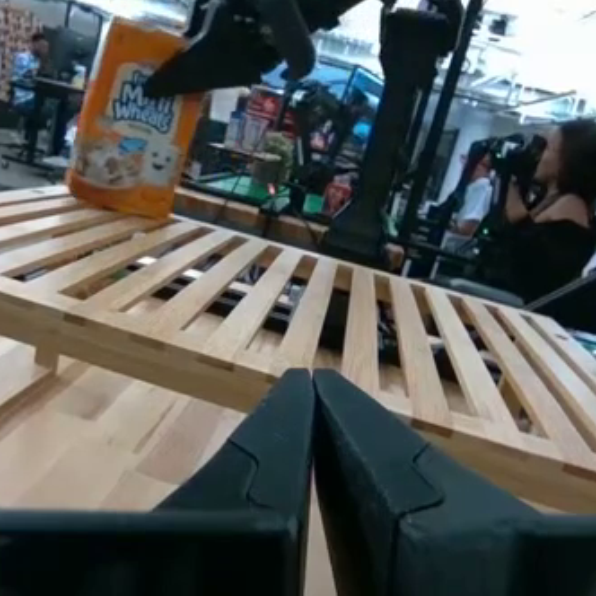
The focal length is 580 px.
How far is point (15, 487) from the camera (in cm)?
36.5
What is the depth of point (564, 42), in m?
4.290
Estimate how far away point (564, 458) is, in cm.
20.1
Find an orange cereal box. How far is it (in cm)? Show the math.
Location: (135, 128)
Edges: (85, 104), (191, 136)
Size in pixels = sqrt((191 - 85)^2 + (136 - 104)^2) = 111 px
Actual size: about 7.3 cm
Depth = focal length * actual size / size in pixels = 580 * 7.3 / 111 = 38.1 cm
